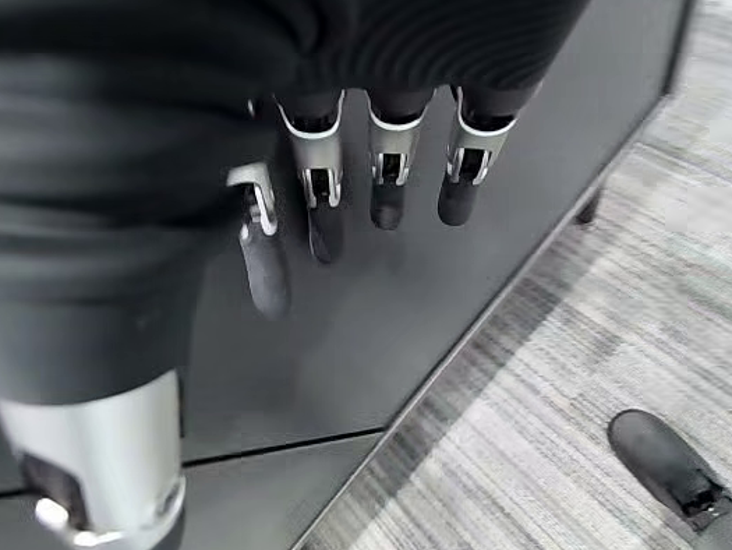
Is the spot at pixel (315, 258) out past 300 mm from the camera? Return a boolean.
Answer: false
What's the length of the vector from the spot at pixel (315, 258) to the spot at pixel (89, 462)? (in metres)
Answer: approximately 0.141 m
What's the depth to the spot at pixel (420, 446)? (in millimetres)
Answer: approximately 627 mm
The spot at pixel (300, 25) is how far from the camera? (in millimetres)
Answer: approximately 65 mm
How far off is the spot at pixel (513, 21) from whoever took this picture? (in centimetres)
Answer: approximately 7.2 cm
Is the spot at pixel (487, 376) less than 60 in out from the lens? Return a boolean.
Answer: true
